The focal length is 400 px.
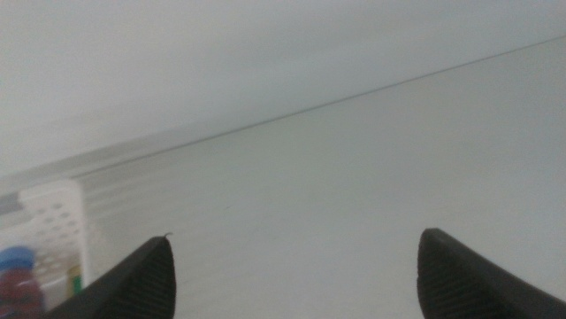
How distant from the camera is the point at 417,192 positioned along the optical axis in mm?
517

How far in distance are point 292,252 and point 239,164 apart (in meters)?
0.15

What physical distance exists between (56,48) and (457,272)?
42.6 centimetres

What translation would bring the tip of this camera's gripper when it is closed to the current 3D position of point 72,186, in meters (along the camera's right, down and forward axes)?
(-0.205, -0.005, 0.259)

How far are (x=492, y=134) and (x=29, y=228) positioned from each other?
0.57 metres

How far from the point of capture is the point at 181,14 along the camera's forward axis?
1.342ft

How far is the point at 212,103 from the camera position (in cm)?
52.7

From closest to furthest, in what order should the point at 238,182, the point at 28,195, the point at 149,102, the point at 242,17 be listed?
the point at 28,195
the point at 242,17
the point at 149,102
the point at 238,182

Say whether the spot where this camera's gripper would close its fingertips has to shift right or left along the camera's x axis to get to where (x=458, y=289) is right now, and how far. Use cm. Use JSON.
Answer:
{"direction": "right", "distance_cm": 3.6}

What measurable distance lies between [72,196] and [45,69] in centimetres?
13.8

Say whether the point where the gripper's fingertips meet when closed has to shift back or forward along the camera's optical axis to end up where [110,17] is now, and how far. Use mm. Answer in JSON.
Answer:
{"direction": "forward", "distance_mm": 269}

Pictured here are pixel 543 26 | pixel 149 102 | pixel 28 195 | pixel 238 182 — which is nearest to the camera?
pixel 28 195

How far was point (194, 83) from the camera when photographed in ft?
1.61

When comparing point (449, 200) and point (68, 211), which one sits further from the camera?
point (449, 200)

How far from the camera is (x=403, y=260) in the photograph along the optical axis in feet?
1.53

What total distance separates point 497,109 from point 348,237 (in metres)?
0.31

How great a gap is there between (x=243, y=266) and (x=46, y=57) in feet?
1.00

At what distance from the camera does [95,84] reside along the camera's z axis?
446 millimetres

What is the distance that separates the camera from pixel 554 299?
7.8 centimetres

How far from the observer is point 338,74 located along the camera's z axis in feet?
1.83

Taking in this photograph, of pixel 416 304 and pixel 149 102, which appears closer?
pixel 416 304

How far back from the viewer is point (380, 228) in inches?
19.31

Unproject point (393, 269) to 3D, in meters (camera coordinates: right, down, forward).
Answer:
(0.121, 0.125, 0.461)

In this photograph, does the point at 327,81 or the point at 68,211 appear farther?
the point at 327,81

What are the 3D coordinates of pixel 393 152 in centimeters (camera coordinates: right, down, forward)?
(14.6, -1.2, 55.3)

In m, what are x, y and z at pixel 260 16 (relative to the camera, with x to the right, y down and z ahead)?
(-0.030, -0.158, 0.439)

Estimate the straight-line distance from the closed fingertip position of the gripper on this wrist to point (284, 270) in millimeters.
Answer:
361
